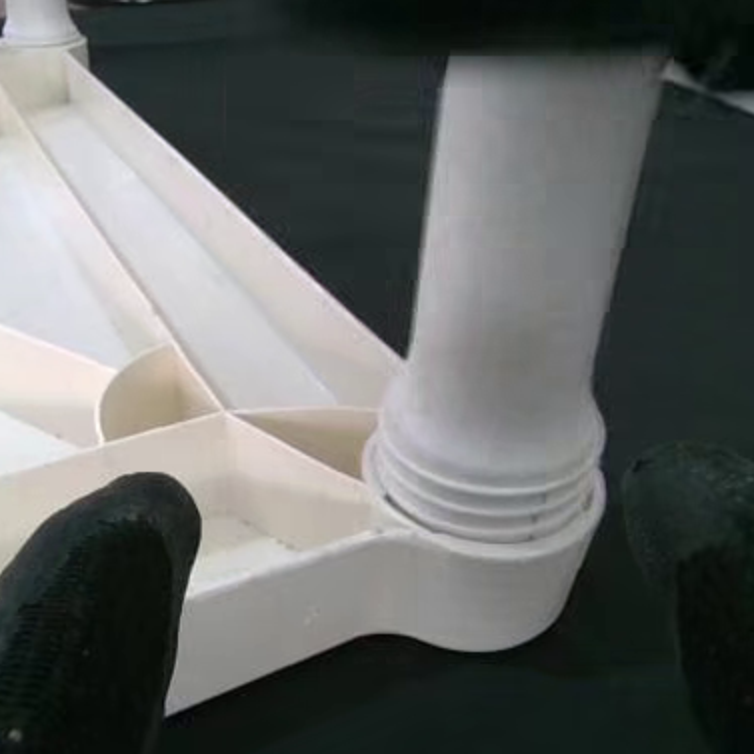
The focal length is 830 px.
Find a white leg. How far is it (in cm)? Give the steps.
Pixel: (485, 449)
Opposite edges: (421, 279), (607, 307)
Size in pixels = sqrt((607 - 421)**2 + (307 - 279)**2) = 188 px
Actual size ~ 3.2 cm
Distance from the camera = focal length * actual size / size in pixels = 830 * 3.2 / 188 = 14.1 cm
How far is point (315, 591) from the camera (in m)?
0.148
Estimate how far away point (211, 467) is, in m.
0.175
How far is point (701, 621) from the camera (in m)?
0.078
